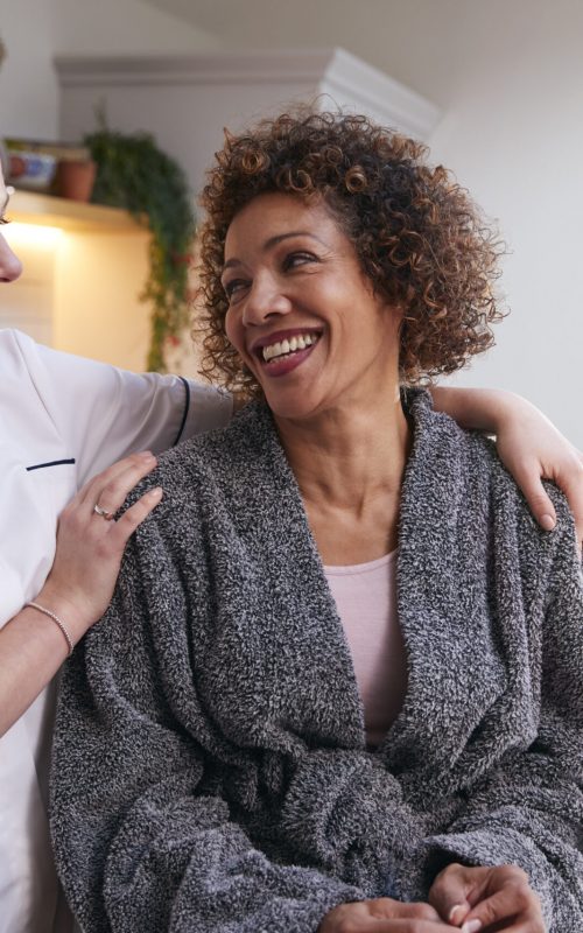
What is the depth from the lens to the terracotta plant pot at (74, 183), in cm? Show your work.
Opposite edges: (75, 159), (75, 201)
Actual size across the line of sight ≈ 12.6 cm
Size in the image = 201 - 159 = 42 px
Focal length ≈ 1090 px
Distance from the camera = focal length * actual size / size in the image = 1090 * 12.6 / 42 = 327.0 cm
